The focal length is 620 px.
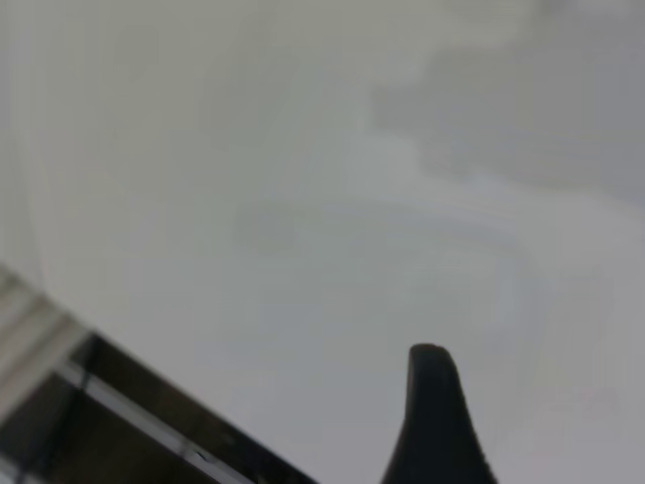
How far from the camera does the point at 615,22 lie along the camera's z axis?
0.805ft

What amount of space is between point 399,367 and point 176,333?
1.069 feet

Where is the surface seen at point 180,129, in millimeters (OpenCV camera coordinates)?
(-80, -65, 335)

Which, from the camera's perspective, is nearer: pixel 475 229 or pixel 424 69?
pixel 424 69

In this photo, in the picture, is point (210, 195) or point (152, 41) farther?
point (210, 195)

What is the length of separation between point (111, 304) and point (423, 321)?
21.6 cm

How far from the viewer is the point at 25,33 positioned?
13.26 inches

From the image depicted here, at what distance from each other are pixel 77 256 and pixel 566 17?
322 mm

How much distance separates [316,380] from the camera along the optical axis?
398 millimetres

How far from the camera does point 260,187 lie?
1.106ft

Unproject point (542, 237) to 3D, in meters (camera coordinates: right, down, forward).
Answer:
(0.103, -0.006, 0.299)

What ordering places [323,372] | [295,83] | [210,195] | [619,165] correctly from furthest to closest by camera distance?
[323,372] > [210,195] > [295,83] > [619,165]

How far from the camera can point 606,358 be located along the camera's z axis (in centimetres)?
32.2

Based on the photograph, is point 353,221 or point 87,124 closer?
point 353,221

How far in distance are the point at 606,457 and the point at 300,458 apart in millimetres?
201

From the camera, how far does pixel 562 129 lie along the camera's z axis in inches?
10.69

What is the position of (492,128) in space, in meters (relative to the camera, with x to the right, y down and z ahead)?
(0.074, -0.055, 0.281)

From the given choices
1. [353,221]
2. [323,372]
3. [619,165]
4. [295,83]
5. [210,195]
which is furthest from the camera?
[323,372]

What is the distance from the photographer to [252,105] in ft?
1.031

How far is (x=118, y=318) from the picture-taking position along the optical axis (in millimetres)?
428

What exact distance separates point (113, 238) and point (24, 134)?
7.9 cm

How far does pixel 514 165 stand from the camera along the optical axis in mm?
286

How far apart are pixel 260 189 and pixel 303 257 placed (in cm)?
4.7
